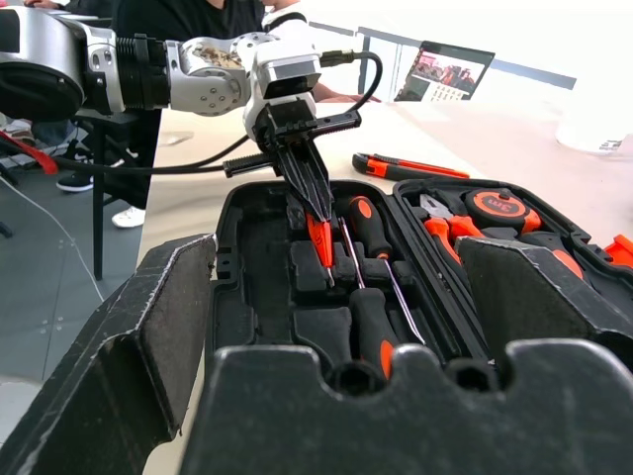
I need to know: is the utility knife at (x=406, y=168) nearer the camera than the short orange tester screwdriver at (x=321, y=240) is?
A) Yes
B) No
B
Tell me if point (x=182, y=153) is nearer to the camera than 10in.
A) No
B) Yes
A
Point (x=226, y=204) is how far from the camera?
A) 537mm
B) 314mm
B
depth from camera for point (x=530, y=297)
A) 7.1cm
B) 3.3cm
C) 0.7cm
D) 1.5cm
A
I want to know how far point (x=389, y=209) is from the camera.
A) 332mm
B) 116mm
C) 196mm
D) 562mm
A
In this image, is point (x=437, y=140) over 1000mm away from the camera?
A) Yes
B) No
B
